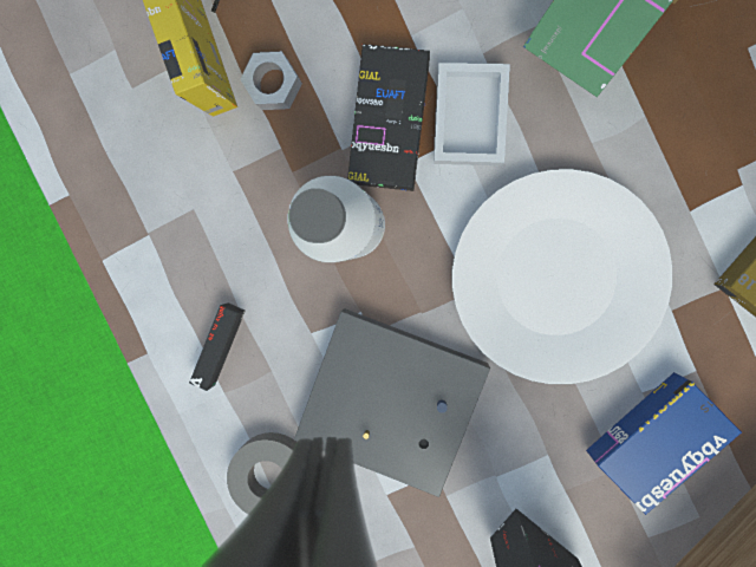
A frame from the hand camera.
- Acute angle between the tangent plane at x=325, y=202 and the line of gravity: 90 degrees
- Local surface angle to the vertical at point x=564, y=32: 60 degrees
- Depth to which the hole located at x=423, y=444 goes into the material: 8 millimeters
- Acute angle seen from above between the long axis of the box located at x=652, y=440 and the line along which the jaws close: 43 degrees
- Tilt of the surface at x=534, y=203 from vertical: 66 degrees
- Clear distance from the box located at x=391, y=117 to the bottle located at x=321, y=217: 5 millimeters
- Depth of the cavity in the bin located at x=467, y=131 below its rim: 14 millimeters
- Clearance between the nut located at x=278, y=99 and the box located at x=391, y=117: 48 millimeters
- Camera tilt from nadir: 6 degrees
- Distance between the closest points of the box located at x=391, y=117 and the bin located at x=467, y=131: 8 millimeters
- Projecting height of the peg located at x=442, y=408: 9 millimeters
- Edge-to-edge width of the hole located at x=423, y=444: 8 millimeters
